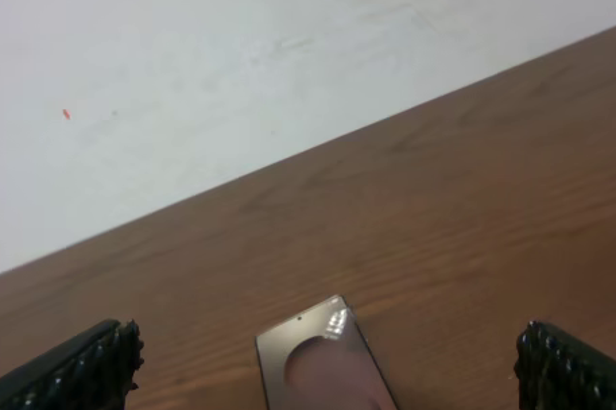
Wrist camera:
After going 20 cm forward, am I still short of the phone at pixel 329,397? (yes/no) no
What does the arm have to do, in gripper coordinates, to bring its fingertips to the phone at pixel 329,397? right 0.2 cm, then down 17.0 cm, then forward 12.2 cm
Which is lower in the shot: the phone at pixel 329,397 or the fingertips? the phone at pixel 329,397
